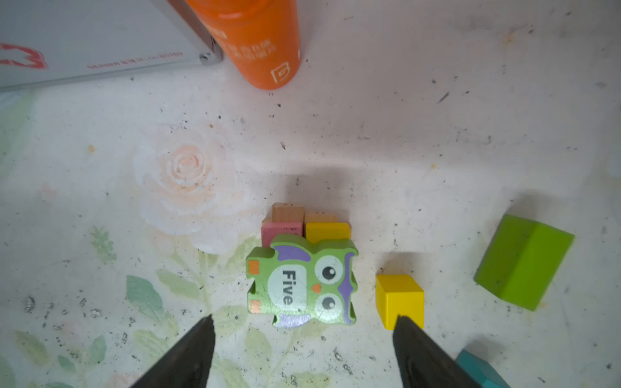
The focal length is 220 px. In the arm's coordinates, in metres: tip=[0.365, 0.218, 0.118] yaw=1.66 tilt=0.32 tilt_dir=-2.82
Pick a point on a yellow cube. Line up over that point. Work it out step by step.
Yellow cube: pixel (399, 295)
Spot straight below the gripper: (307, 280)
Offset right in the image ≈ 0.070 m
Offset up in the image ≈ -0.026 m
Image right, in the arm's axes = (cos(yaw), sin(yaw)) = (cos(1.66), sin(1.66)) = (-0.089, 0.996)
Image up, in the arm's axes = (-sin(yaw), cos(yaw)) = (-0.996, -0.089)
Move = offset right × image right + offset up × image up = 0.070 × (-0.089, 0.996) + (-0.026) × (-0.996, -0.089) = (0.020, 0.072) m
Target = tip + move = (0.365, 0.218) + (0.020, 0.072) = (0.385, 0.290) m
Length of the move = √(0.020² + 0.072²) = 0.075 m
Already lined up (within 0.02 m)? 0.075 ≥ 0.02, so no
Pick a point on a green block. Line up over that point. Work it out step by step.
Green block: pixel (529, 247)
Spot straight below the gripper: (307, 280)
Offset right in the image ≈ 0.161 m
Offset up in the image ≈ 0.012 m
Image right, in the arm's axes = (cos(yaw), sin(yaw)) = (cos(1.66), sin(1.66)) = (-0.089, 0.996)
Image up, in the arm's axes = (-sin(yaw), cos(yaw)) = (-0.996, -0.089)
Move = offset right × image right + offset up × image up = 0.161 × (-0.089, 0.996) + 0.012 × (-0.996, -0.089) = (-0.026, 0.159) m
Target = tip + move = (0.365, 0.218) + (-0.026, 0.159) = (0.339, 0.377) m
Length of the move = √((-0.026)² + 0.159²) = 0.161 m
Already lined up (within 0.02 m)? 0.161 ≥ 0.02, so no
